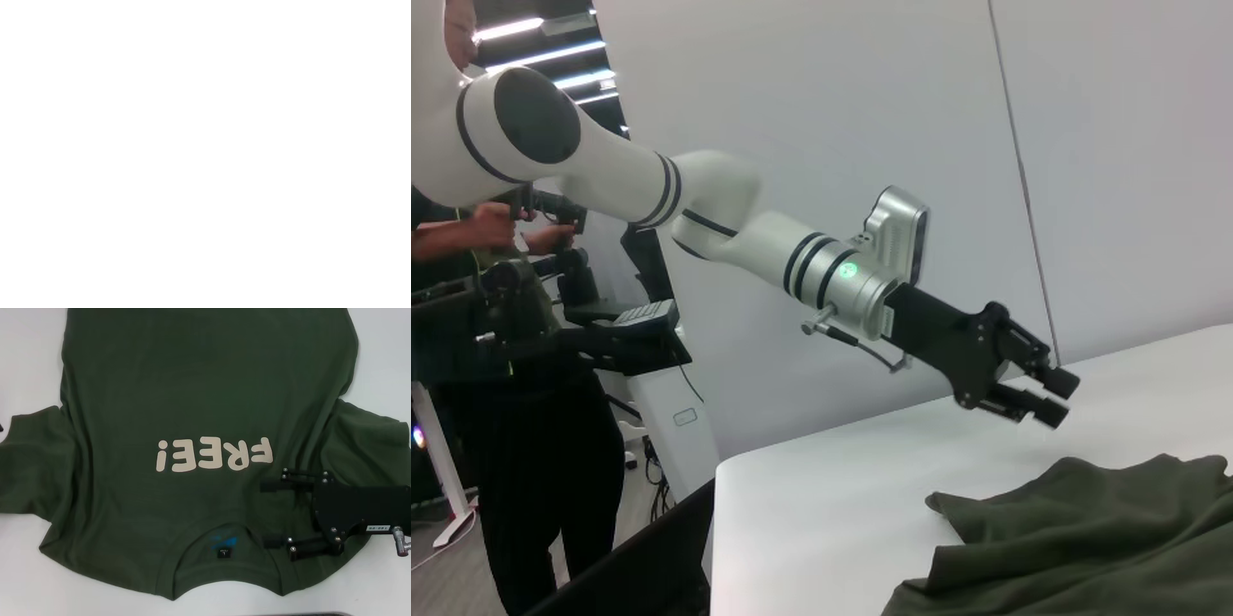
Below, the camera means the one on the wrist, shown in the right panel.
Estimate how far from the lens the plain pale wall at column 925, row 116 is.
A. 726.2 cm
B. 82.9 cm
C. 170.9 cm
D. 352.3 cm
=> B
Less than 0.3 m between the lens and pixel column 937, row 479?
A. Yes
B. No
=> B
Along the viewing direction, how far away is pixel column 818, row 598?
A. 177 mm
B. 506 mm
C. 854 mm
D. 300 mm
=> B
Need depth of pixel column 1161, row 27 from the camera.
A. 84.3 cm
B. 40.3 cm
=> A
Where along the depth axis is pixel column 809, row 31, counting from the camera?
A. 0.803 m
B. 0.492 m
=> A
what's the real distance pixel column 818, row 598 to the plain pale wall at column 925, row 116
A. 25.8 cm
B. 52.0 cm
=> B
